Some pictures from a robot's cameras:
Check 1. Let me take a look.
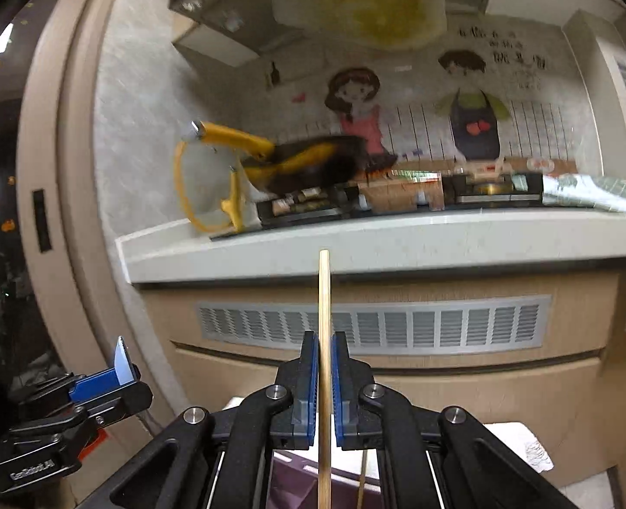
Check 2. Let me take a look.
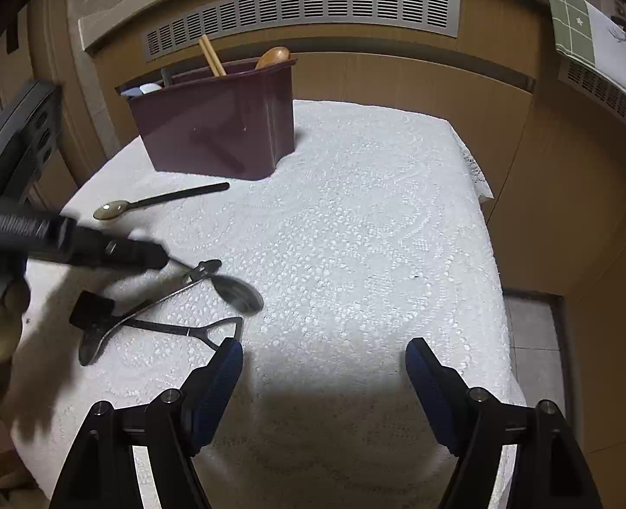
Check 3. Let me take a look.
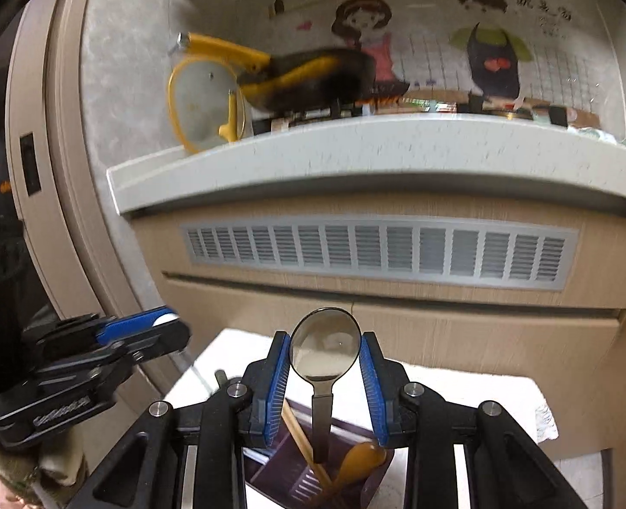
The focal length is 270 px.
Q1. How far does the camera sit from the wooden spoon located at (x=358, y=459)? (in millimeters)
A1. 160mm

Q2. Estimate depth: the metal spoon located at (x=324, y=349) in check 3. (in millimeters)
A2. 119mm

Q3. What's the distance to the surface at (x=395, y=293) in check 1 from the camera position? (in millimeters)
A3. 323mm

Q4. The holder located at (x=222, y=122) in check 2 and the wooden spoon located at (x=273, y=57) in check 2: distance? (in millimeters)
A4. 80mm

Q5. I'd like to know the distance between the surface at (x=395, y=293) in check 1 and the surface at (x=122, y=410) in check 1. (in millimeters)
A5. 309mm

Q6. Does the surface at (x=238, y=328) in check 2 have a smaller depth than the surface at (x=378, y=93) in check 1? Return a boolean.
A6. True

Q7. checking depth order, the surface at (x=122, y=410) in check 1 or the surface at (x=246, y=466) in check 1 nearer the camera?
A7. The surface at (x=246, y=466) in check 1

